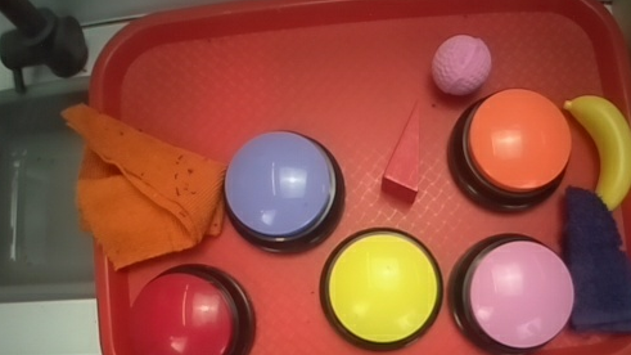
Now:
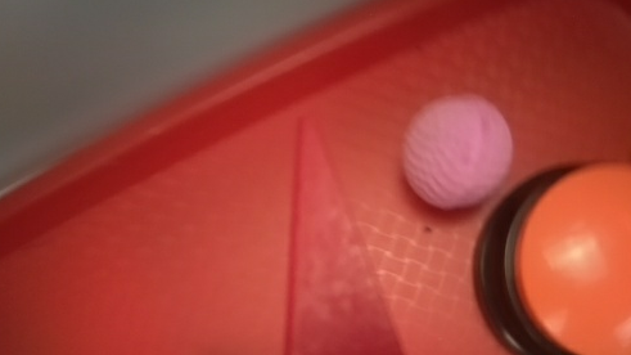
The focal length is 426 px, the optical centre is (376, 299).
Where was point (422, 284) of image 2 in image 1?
[420, 133]
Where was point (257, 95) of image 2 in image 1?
[368, 7]
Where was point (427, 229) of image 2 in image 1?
[433, 105]
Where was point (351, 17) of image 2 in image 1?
out of view
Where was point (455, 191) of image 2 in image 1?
[453, 78]
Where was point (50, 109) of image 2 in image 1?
out of view
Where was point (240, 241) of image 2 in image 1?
[331, 78]
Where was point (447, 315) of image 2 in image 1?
[428, 154]
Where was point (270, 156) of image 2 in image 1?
[363, 41]
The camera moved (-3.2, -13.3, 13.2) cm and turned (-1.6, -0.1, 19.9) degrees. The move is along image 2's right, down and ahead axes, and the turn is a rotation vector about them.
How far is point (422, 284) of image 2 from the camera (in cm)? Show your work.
Same point in image 1: (420, 133)
Lens distortion: small
With the camera's turn undone = (420, 133) rotated by (1.6, 0.1, -19.9) degrees = (359, 114)
Parallax in y = 114 − 284 = -170 px
Pixels from centre = 114 − 299 = -185 px
Depth = (focal length × move down − pixels from centre × move ahead) ÷ parallax = (426 × (-13.3) − (-185) × 13.2) ÷ (-170) = (-5665.8 − (-2442)) ÷ (-170) = -3223.8 ÷ (-170) = 19.0 cm
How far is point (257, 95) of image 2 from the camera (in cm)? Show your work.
Same point in image 1: (368, 7)
Lens distortion: too large to triangulate
Depth ≈ 18.5 cm
